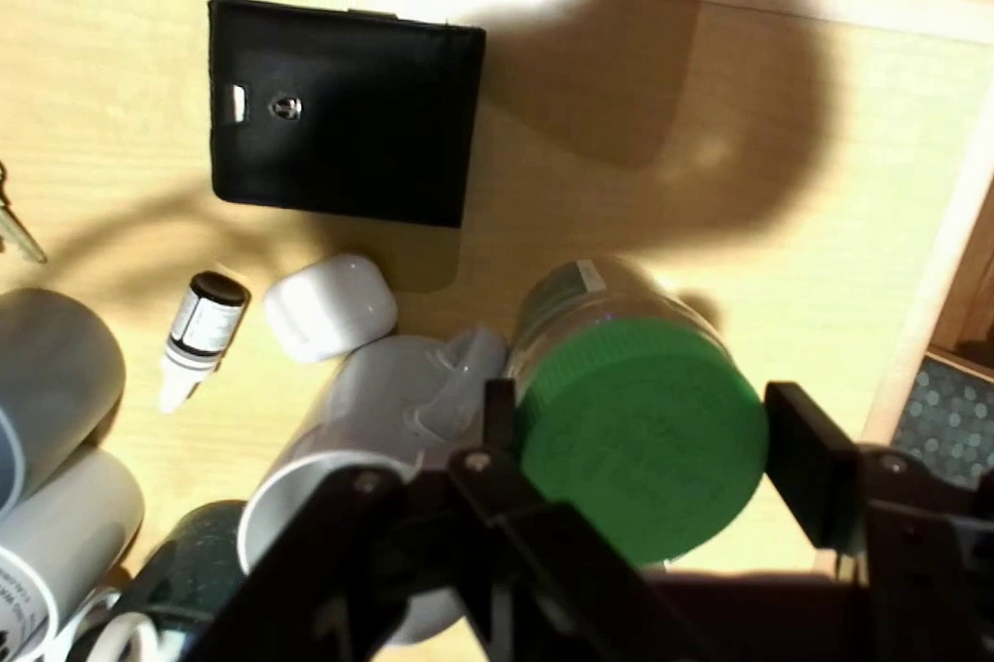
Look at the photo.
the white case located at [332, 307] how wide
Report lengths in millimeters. 59 millimeters.
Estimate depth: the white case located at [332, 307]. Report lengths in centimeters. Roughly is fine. 32 centimeters.
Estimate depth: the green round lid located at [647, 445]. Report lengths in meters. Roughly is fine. 0.15 meters.
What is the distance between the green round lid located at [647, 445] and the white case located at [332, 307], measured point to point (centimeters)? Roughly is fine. 21 centimeters.
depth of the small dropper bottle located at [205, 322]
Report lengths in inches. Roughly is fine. 13 inches.
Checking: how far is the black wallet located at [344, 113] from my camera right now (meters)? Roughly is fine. 0.28 meters.
